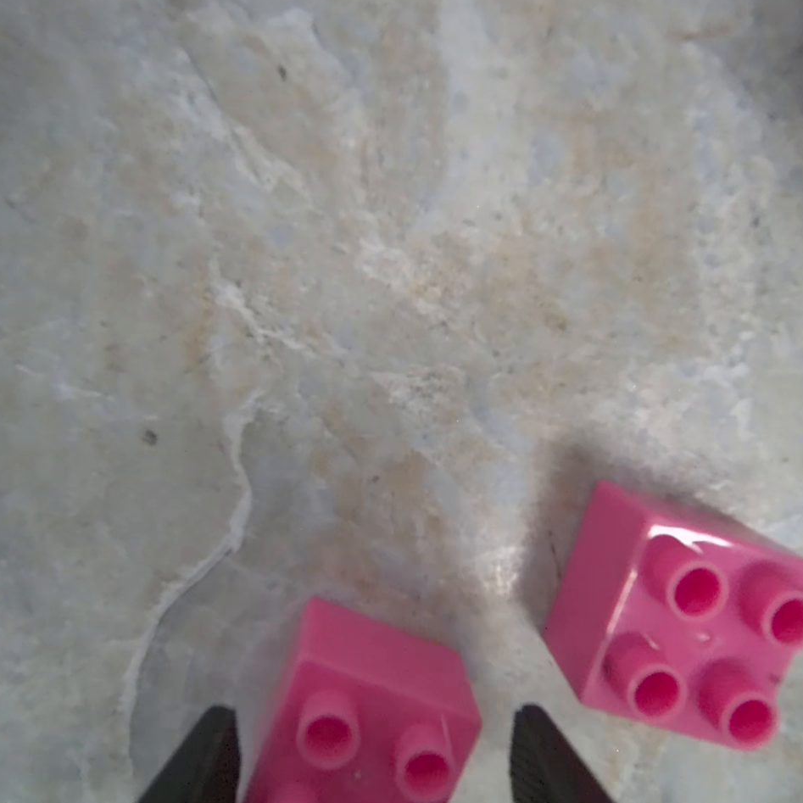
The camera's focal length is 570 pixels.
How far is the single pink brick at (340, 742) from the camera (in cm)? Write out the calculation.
Real size ≈ 2.9 cm
Opposite edges: (271, 718), (457, 785)
Size in the image = sqrt((457 - 271)^2 + (785 - 718)^2) = 198 px
Depth = focal length * real size / size in the image = 570 * 2.9 / 198 = 8.3 cm
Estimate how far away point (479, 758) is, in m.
0.114
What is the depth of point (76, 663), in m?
0.107
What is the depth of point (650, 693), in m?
0.089
